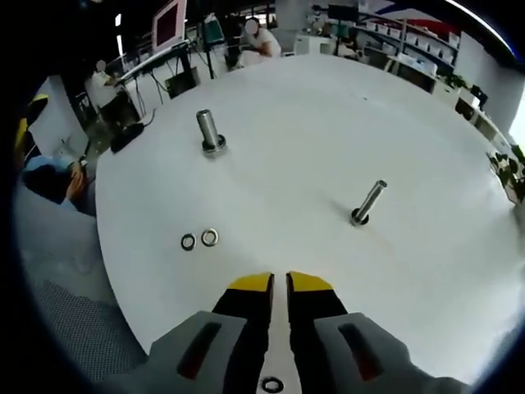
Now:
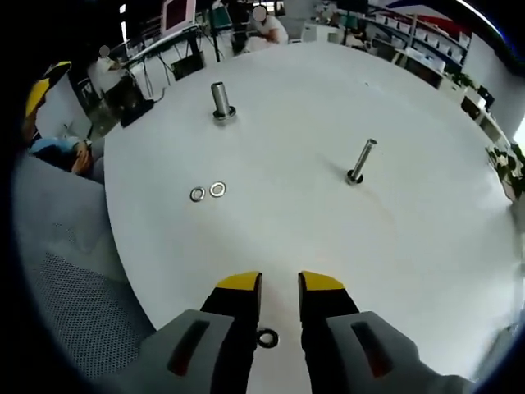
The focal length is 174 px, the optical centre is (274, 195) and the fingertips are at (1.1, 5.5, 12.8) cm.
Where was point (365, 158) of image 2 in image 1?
[373, 200]
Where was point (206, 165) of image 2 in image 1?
[196, 206]
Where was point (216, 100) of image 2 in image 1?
[203, 130]
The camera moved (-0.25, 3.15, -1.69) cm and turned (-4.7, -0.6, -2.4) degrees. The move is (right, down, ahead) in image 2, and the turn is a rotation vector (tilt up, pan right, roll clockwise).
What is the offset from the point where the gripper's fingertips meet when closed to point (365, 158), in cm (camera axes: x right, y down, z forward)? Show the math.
Match in image 1: (373, 200)
Lens distortion: too large to triangulate
Depth ≈ 14.5 cm
Right of the camera ≈ 8.6 cm
Down from the camera ≈ -3.5 cm
Offset = (right, down, depth) - fingertips = (8.6, -3.5, 14.5) - (1.1, 5.5, 12.8) = (7.5, -9.0, 1.7) cm
If I closed now, would that point be between the fingertips? no
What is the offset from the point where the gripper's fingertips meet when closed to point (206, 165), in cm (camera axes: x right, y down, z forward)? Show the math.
Match in image 1: (196, 206)
Lens distortion: too large to triangulate
Depth ≈ 20.3 cm
Right of the camera ≈ -8.5 cm
Down from the camera ≈ -3.8 cm
Offset = (right, down, depth) - fingertips = (-8.5, -3.8, 20.3) - (1.1, 5.5, 12.8) = (-9.6, -9.3, 7.5) cm
If I closed now, would that point be between the fingertips? no
